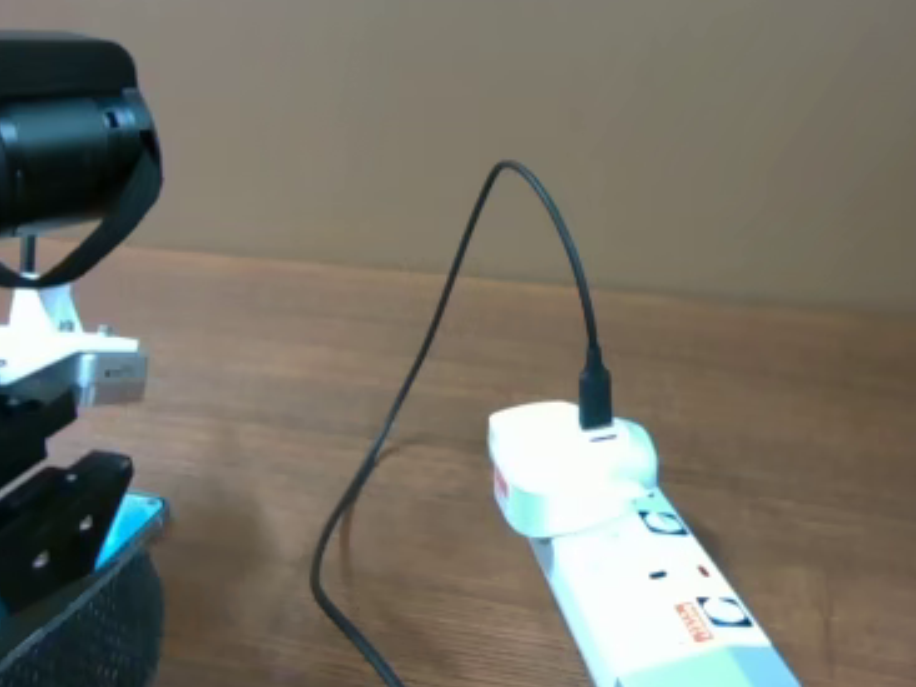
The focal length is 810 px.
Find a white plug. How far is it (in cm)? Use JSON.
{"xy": [572, 473], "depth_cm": 33.8}
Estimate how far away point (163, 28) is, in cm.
62.5
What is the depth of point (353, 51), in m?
0.609
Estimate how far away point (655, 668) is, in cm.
28.6
